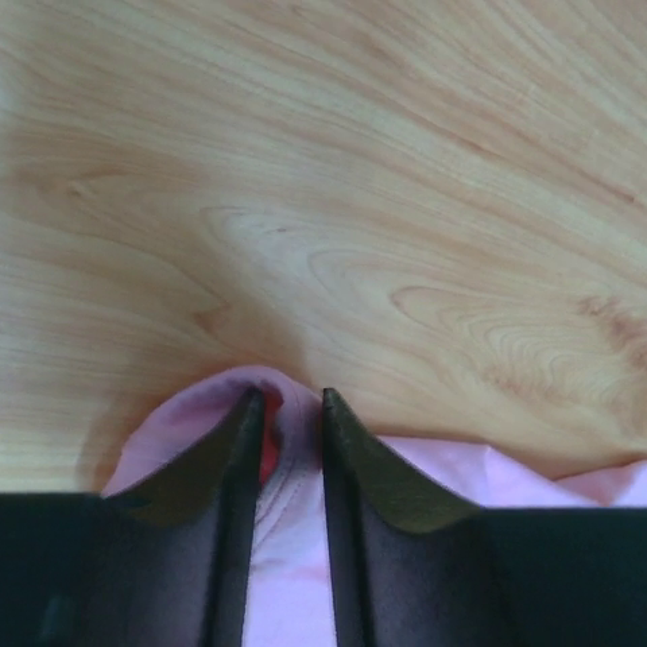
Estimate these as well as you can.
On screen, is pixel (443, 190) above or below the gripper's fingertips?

above

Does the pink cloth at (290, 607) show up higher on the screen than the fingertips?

no

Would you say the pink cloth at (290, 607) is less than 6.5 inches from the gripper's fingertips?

yes

